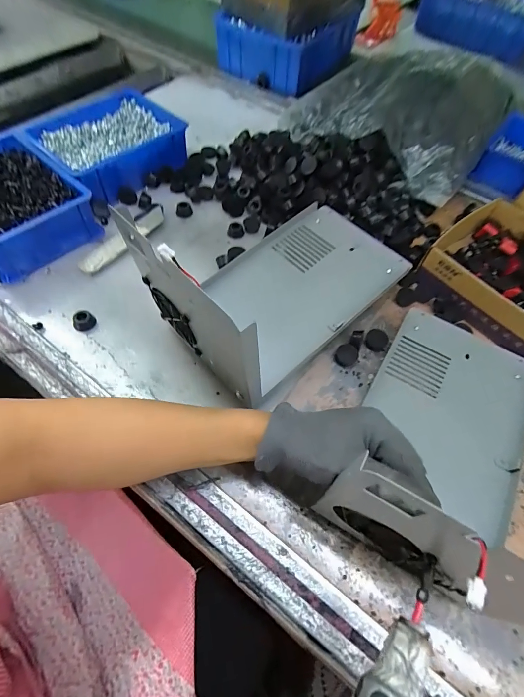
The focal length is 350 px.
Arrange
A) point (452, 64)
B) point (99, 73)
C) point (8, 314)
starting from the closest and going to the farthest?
1. point (8, 314)
2. point (452, 64)
3. point (99, 73)

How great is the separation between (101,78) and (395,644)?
108.2 cm

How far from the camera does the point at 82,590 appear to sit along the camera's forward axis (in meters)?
0.375

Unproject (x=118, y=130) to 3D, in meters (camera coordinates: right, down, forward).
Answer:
(-0.229, -0.347, 0.576)

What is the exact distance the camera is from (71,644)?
1.033ft

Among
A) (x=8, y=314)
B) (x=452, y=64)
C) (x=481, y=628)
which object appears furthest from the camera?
(x=452, y=64)

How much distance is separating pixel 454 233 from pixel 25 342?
54.4cm

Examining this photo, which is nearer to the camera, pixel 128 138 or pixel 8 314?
pixel 8 314

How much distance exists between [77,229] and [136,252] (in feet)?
0.771

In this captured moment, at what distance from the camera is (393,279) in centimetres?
42.6

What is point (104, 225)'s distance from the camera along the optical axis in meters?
0.512

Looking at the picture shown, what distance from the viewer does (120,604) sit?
374 millimetres

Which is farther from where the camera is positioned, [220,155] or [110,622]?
[220,155]

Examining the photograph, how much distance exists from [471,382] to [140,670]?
0.432 m

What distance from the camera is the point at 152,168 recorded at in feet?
1.781

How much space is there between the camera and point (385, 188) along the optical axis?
1.703 feet

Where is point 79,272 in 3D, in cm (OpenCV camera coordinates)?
(-23.3, -9.7, 45.8)

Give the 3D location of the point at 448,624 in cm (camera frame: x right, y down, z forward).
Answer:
(15.3, 22.7, 28.5)

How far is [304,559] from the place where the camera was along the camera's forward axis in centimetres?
30.6

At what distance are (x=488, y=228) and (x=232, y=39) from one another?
2.038ft

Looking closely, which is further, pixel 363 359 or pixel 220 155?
pixel 220 155

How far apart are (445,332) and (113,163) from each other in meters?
0.490

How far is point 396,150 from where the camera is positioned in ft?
1.714
